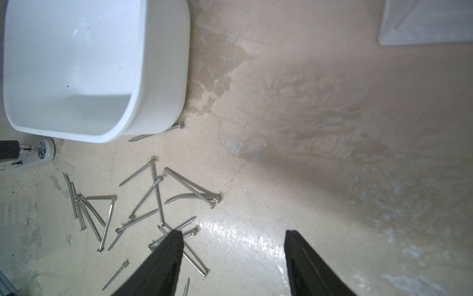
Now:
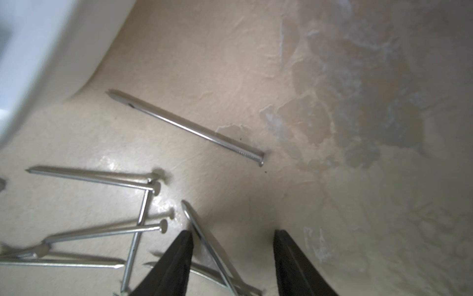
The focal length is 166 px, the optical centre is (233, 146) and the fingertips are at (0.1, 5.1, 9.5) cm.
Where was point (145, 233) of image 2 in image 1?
[158, 183]
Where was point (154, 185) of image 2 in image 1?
[152, 163]
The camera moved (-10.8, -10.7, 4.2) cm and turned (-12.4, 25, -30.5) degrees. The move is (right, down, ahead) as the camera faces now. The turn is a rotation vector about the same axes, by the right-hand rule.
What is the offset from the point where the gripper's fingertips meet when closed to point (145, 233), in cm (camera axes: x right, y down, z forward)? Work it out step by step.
Match in image 1: (158, 183)
Lens distortion: small
With the camera's turn undone = (158, 183) rotated by (12.4, -25, 30.5) degrees = (40, 70)
Shift in y = 70 - 233 = -163 px
Pixels from centre = 70 - 146 = -76 px
Depth = (focal length * move down - pixels from centre * move ahead) / shift = (166 * (-10.7) - (-76) * 4.2) / (-163) = (-1776.2 - (-319.2)) / (-163) = -1457 / (-163) = 8.9 cm
Right of the camera ~ -4.7 cm
Down from the camera ~ 4.4 cm
Offset = (right, down, depth) - fingertips = (-4.7, 4.4, 8.9) - (0.1, 5.1, 9.5) = (-4.8, -0.7, -0.6) cm
Between the fingers? maybe
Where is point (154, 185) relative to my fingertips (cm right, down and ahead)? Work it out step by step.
Match in image 1: (152, 163)
Lens distortion: small
With the camera's turn undone = (152, 163) rotated by (12.4, -25, 30.5) degrees = (42, 38)
Shift in y = 38 - 185 = -147 px
Pixels from centre = 38 - 146 = -108 px
Depth = (focal length * move down - pixels from centre * move ahead) / shift = (166 * (-10.7) - (-108) * 4.2) / (-147) = (-1776.2 - (-453.6)) / (-147) = -1322.6 / (-147) = 9.0 cm
Right of the camera = (x - centre x) * depth / focal length = (154 - 233) * 9.0 / 166 = -4.3 cm
Down from the camera = (y - centre y) * depth / focal length = (185 - 146) * 9.0 / 166 = 2.1 cm
Offset = (right, down, depth) - fingertips = (-4.3, 2.1, 9.0) - (0.1, 5.1, 9.5) = (-4.4, -3.0, -0.5) cm
Between the fingers? no
